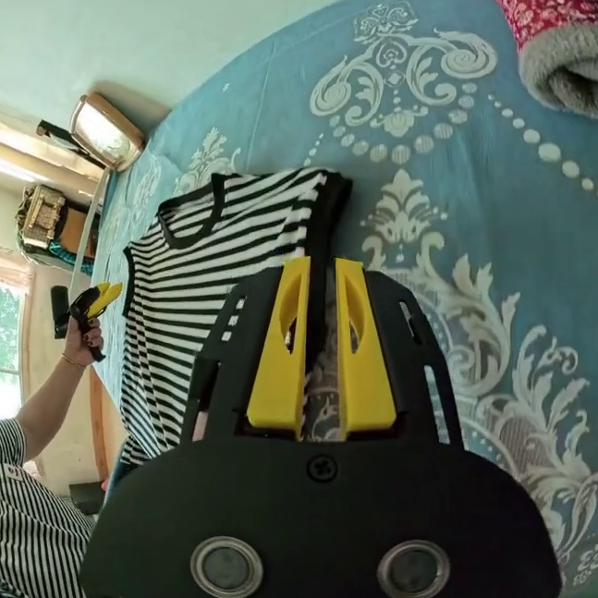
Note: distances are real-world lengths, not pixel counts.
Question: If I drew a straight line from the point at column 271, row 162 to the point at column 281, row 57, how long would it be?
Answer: 20.8 centimeters

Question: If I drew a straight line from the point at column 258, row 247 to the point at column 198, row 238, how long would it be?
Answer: 12.0 centimeters

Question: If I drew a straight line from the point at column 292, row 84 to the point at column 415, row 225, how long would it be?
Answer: 25.0 centimeters

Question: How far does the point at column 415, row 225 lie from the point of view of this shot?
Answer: 14.6 centimeters

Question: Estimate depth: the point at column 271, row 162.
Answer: 24.6 centimeters

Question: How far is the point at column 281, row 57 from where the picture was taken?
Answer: 27.4 centimeters

